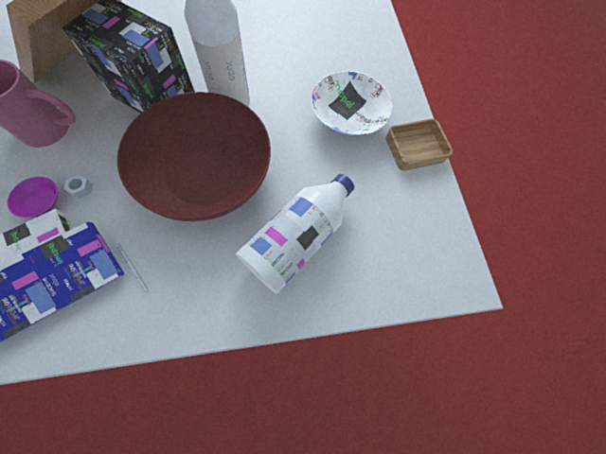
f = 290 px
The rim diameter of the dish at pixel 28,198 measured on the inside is 0.056 metres.
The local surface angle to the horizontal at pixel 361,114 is 1 degree.
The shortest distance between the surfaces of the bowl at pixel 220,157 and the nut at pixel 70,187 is 0.064 metres.
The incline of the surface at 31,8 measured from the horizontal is 47 degrees.
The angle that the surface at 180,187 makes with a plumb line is 90 degrees.
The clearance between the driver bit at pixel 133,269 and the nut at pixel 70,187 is 0.091 metres.
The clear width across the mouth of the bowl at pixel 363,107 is 0.121 metres.
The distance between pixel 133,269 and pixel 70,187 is 0.148 metres.
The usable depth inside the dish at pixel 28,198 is 0.012 metres.
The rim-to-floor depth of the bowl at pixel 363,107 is 0.030 metres.
